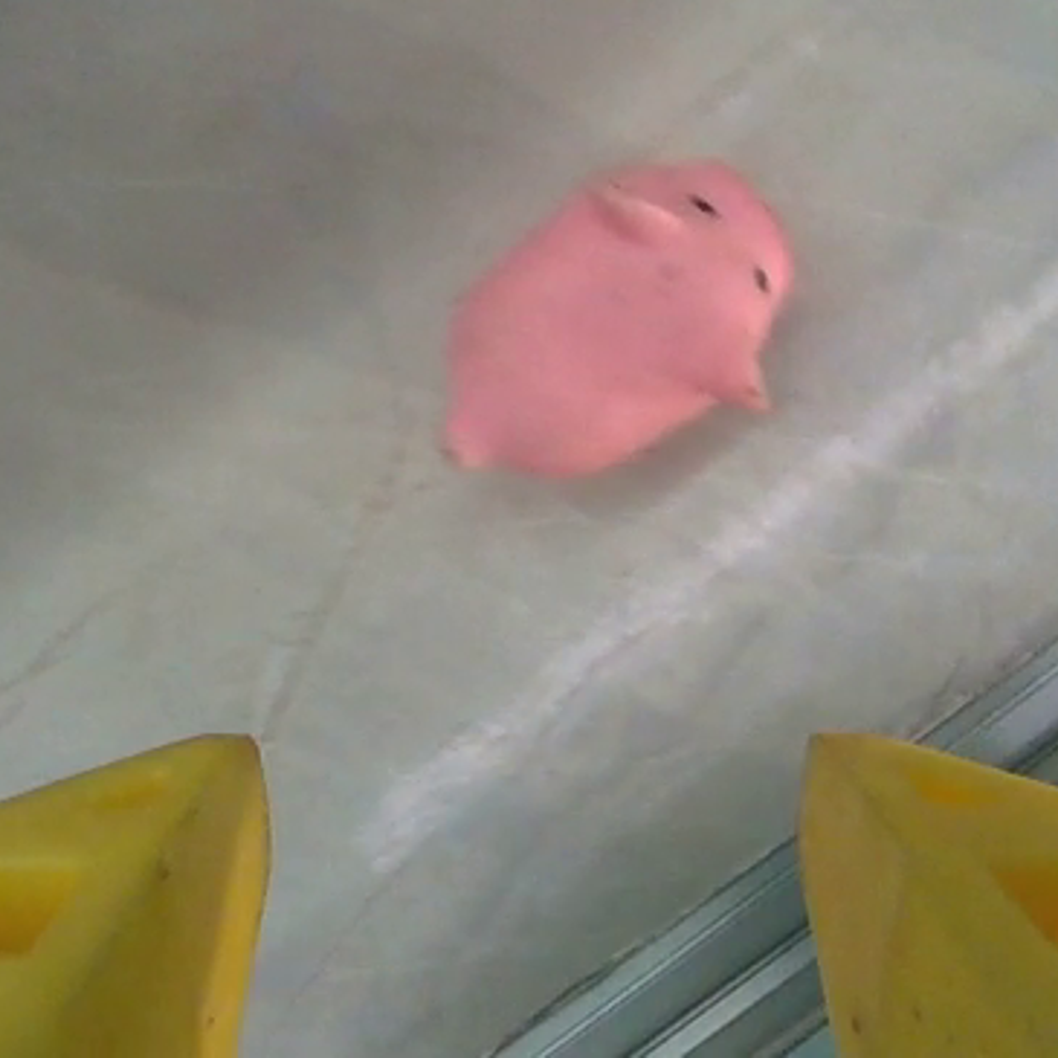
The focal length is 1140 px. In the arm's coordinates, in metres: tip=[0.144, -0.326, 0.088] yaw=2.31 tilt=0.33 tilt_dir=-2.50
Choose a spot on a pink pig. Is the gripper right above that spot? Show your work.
Pink pig: at (627, 320)
Going straight down, the gripper lands at: (511, 550)
Error right in the image ~ 0.013 m
Error up in the image ~ 0.035 m
Image right, in the arm's axes = (cos(yaw), sin(yaw)) = (cos(2.31), sin(2.31)) = (-0.674, 0.739)
Image up, in the arm's axes = (-sin(yaw), cos(yaw)) = (-0.739, -0.674)
Move = error right * image right + error up * image up = 0.013 * (-0.674, 0.739) + 0.035 * (-0.739, -0.674) = (-0.035, -0.014) m
Goal = tip + move = (0.144, -0.326) + (-0.035, -0.014) = (0.109, -0.340) m
Length of the move = sqrt((-0.035)**2 + (-0.014)**2) = 0.038 m
Lined up (within 0.02 m)? 0.038 >= 0.02, so no
